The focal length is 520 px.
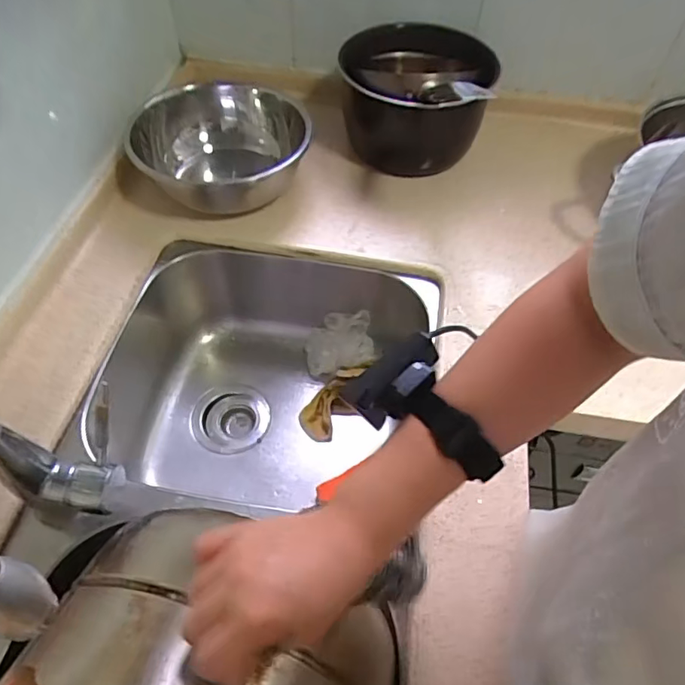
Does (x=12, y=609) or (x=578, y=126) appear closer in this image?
(x=12, y=609)

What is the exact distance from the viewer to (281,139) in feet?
2.690

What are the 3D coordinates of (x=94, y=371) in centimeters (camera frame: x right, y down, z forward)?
(-28.3, 3.3, 59.7)

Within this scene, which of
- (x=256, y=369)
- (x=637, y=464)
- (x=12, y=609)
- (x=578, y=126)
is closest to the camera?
(x=12, y=609)

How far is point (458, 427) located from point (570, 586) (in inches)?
4.03

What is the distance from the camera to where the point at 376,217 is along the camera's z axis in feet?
2.540

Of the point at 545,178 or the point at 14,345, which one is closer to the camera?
the point at 14,345

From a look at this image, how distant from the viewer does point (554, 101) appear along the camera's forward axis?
2.940 feet

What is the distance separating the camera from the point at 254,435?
0.742 metres

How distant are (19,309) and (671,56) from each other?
1.017 metres

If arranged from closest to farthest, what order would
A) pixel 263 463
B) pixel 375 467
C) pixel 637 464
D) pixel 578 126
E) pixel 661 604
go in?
pixel 661 604 → pixel 637 464 → pixel 375 467 → pixel 263 463 → pixel 578 126

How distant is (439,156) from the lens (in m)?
0.969

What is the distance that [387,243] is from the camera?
72.6 centimetres

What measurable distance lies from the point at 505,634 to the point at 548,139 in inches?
30.90

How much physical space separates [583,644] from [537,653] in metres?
0.075

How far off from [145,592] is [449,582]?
0.848 feet

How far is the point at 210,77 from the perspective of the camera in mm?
1000

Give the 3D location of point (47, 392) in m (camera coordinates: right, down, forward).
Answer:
(-0.322, 0.055, 0.571)

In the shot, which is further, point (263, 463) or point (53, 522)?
point (263, 463)

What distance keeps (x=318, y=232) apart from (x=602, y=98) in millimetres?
560

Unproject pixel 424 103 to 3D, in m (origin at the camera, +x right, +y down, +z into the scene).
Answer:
(0.110, -0.319, 0.697)

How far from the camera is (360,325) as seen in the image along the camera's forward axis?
2.528 ft

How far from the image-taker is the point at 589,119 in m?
0.912
